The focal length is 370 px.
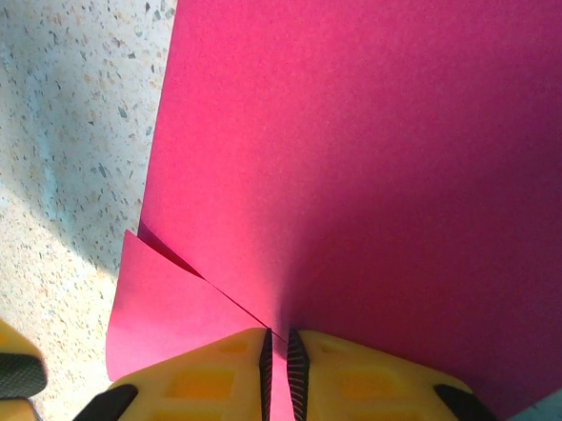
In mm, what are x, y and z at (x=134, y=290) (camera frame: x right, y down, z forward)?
(-52, 29, 132)

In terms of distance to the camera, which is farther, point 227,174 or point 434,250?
point 227,174

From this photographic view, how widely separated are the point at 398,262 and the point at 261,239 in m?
0.03

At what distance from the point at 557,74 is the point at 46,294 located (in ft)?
0.77

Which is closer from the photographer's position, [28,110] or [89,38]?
[89,38]

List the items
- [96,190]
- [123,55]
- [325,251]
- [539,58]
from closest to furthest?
1. [539,58]
2. [325,251]
3. [123,55]
4. [96,190]

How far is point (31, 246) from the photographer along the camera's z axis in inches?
7.64

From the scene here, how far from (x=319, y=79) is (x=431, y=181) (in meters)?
0.03

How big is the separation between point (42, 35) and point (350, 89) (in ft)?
0.39

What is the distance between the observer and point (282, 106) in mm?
74

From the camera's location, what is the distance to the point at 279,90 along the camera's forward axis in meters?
0.07

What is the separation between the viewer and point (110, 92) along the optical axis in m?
0.11

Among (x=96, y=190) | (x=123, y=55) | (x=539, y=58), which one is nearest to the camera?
(x=539, y=58)

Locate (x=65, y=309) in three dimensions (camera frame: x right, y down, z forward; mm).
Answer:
(-111, 51, 190)

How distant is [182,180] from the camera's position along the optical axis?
9.9 centimetres

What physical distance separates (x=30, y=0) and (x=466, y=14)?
0.14 metres

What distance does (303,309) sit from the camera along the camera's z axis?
0.09m

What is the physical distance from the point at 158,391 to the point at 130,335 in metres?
0.10

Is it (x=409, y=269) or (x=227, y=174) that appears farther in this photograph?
(x=227, y=174)

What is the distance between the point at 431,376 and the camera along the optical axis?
6.4 centimetres

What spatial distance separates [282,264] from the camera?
8.6cm

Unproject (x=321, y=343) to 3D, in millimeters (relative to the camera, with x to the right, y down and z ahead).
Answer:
(8, 28, 78)

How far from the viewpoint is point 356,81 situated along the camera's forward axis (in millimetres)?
64
